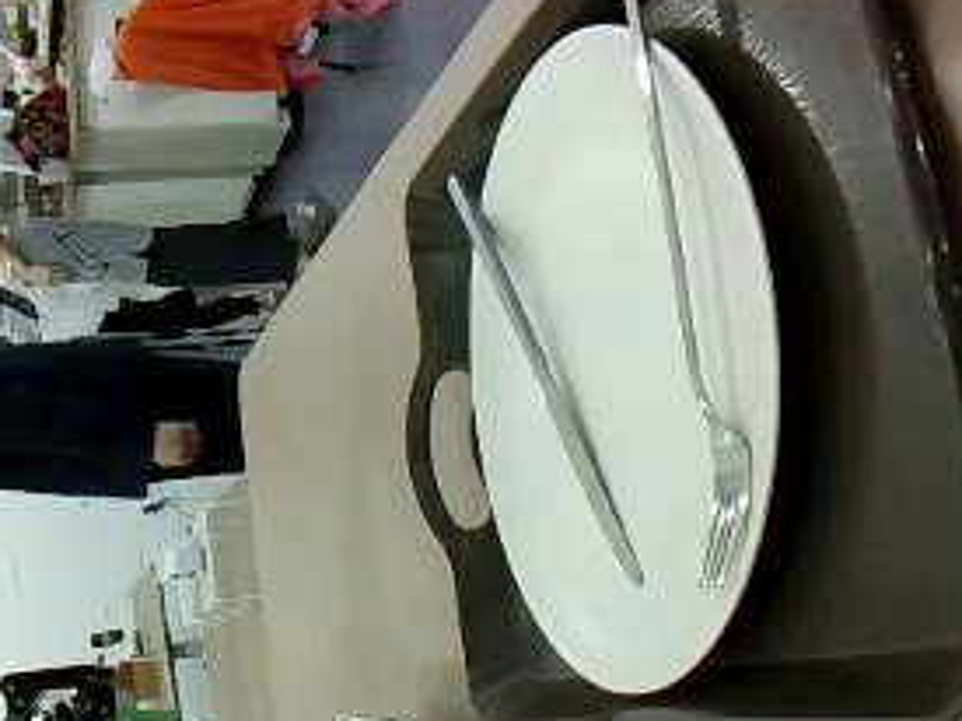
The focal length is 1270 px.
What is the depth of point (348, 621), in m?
1.00
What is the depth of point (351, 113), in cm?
369.8
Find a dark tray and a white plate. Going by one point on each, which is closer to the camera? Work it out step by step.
Dark tray: pixel (865, 621), depth ≈ 37.5 cm
White plate: pixel (571, 197), depth ≈ 51.1 cm
Comparison: 37.5 < 51.1
Closer: dark tray
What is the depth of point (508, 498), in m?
0.59
